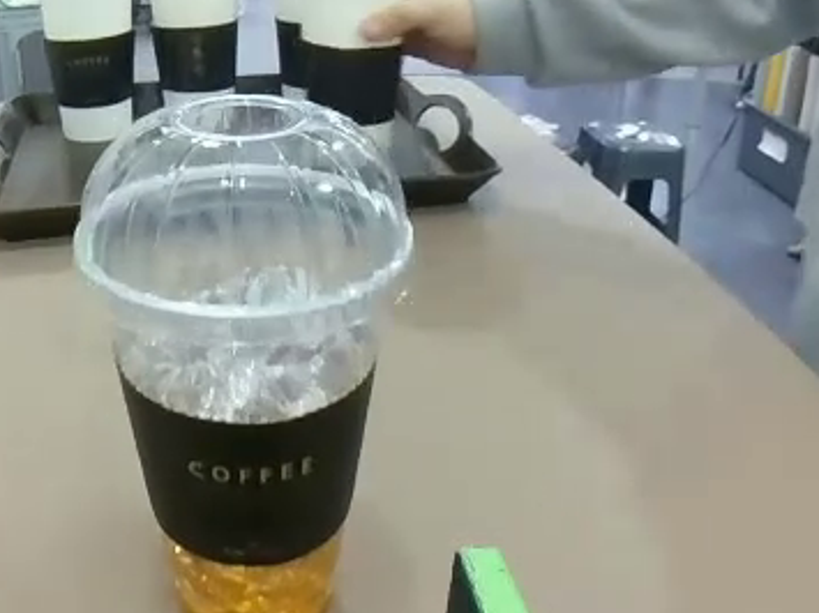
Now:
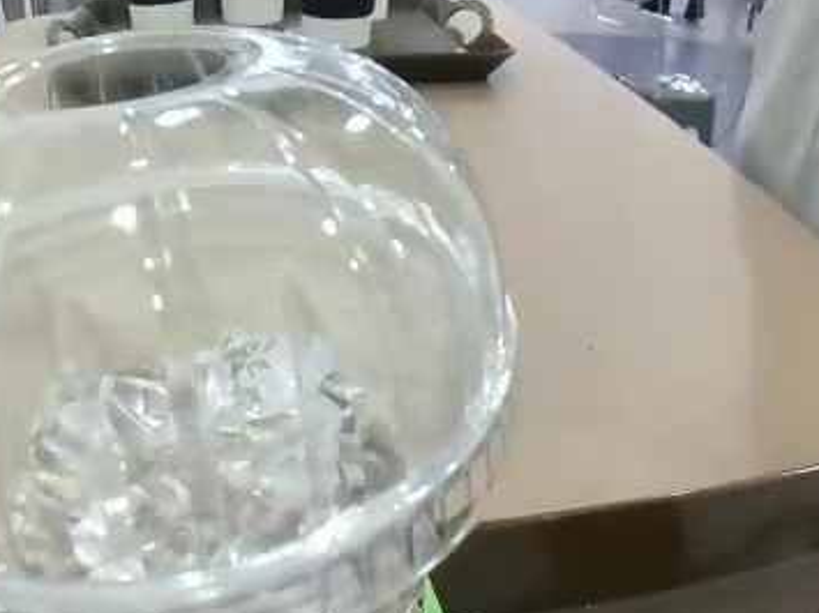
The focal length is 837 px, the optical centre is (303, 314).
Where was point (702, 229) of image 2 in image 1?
[733, 420]
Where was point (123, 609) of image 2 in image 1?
out of view
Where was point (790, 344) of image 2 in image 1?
out of view
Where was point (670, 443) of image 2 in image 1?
out of view
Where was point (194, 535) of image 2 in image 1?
out of view
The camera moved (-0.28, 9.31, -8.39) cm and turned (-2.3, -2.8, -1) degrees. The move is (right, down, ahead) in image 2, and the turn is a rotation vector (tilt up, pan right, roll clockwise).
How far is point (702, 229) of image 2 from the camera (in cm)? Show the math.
Same point in image 1: (733, 420)
Lens distortion: too large to triangulate
Estimated depth ≈ 45.6 cm
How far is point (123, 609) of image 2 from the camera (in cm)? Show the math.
Same point in image 1: out of view, so can't triangulate
Estimated depth ≈ 7.2 cm
